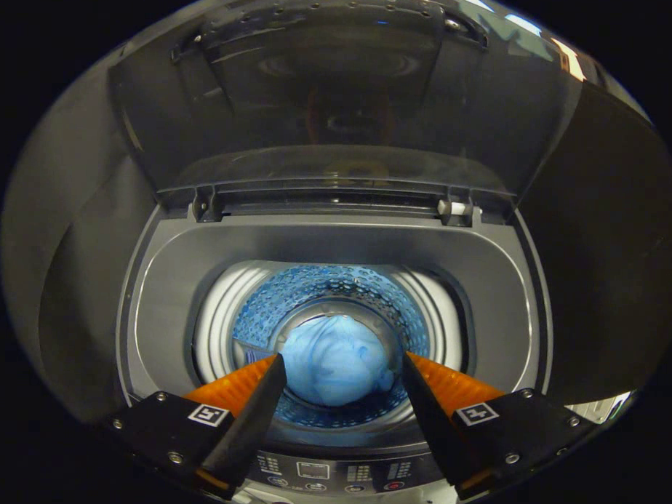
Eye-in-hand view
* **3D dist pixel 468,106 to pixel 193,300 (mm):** 323
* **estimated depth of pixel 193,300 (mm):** 212
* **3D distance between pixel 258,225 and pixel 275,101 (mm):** 122
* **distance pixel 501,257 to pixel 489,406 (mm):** 174
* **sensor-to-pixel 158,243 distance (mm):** 185
